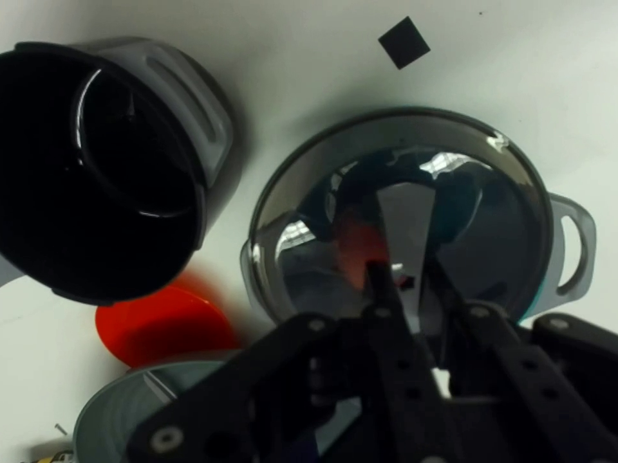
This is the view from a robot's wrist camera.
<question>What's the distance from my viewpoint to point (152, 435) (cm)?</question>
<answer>8.6 centimeters or so.</answer>
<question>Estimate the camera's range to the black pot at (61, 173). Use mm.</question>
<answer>Close to 261 millimeters.</answer>
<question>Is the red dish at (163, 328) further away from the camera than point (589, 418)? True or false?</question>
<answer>true</answer>
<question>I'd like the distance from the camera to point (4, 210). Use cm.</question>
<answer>Somewhere near 22.6 centimeters.</answer>
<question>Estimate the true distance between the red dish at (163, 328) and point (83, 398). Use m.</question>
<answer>My estimate is 0.121 meters.</answer>
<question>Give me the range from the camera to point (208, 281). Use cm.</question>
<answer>I'd estimate 32.0 centimeters.</answer>
